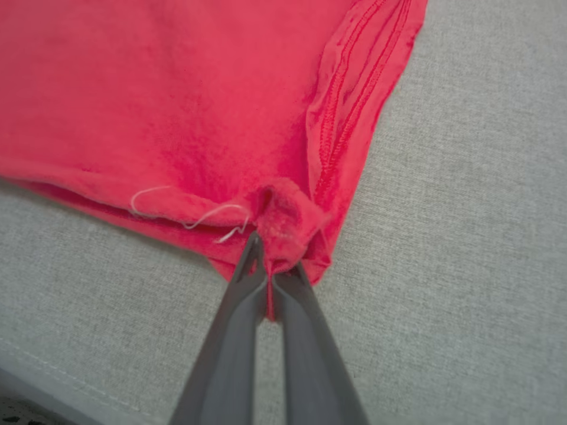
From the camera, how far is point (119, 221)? Close to 5.9 inches.
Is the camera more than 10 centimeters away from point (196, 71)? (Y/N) Y.
